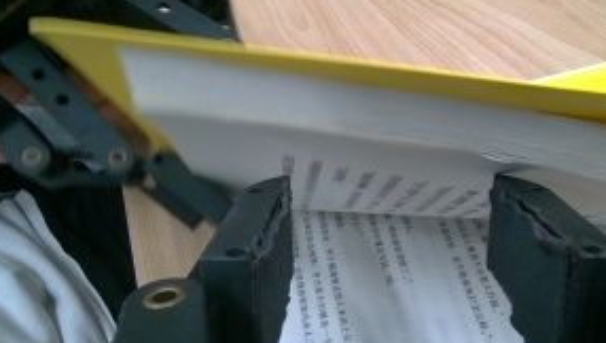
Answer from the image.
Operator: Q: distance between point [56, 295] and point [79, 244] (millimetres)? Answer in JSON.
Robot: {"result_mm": 40}
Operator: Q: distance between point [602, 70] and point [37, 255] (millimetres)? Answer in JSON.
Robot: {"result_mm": 317}
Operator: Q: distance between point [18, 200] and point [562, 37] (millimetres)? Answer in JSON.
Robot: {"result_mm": 350}
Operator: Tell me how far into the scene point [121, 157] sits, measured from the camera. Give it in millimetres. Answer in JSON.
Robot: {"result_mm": 141}
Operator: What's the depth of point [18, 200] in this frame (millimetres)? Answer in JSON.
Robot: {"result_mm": 322}
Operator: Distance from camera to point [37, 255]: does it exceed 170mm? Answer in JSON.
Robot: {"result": true}
